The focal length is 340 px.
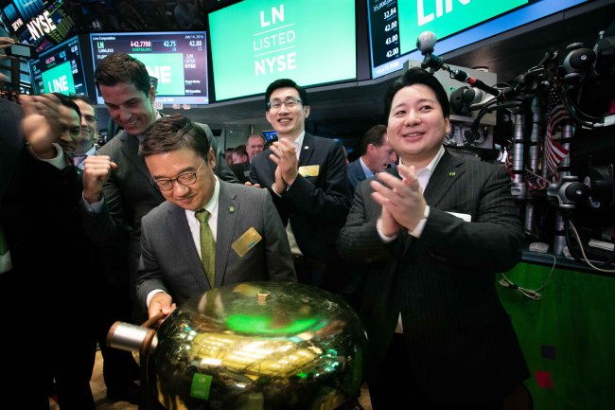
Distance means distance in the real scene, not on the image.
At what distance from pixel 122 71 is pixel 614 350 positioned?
9.39 feet

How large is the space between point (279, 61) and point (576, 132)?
3220mm

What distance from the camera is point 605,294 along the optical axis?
163 cm

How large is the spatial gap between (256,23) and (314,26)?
0.86m

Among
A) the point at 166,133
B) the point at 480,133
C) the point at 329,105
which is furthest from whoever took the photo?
the point at 329,105

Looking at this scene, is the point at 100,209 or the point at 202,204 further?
the point at 100,209

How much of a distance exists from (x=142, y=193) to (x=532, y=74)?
222 cm

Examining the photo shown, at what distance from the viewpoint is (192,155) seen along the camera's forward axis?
4.50 ft

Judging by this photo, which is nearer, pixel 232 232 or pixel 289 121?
pixel 232 232

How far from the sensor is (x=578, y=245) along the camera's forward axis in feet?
6.11

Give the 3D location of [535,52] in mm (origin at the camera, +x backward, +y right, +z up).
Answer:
(-2637, 1779, 1186)

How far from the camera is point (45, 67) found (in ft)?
21.0

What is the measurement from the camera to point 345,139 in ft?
21.3

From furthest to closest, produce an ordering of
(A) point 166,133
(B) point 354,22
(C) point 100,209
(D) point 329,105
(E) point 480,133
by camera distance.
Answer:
(D) point 329,105 > (B) point 354,22 > (E) point 480,133 > (C) point 100,209 > (A) point 166,133

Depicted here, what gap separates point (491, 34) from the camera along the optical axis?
252cm

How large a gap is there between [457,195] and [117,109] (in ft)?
6.04

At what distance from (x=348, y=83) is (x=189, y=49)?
2612 mm

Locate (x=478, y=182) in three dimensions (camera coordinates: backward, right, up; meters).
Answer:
(-1.28, 0.65, 0.09)

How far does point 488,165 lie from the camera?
1.32m

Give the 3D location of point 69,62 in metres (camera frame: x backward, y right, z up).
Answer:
(-5.89, -4.14, 2.47)

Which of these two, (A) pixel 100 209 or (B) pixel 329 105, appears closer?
(A) pixel 100 209

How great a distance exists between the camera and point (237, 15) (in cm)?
443

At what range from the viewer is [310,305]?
743mm
